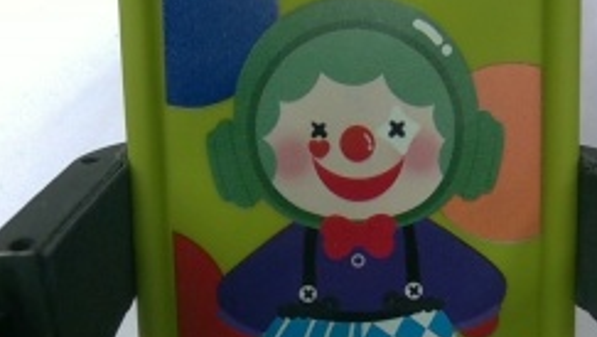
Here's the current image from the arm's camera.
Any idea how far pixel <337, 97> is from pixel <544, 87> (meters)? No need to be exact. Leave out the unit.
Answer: 0.03
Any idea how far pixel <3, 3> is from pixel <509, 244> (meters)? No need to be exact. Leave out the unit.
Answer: 0.29
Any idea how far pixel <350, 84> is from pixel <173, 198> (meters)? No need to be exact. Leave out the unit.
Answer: 0.03
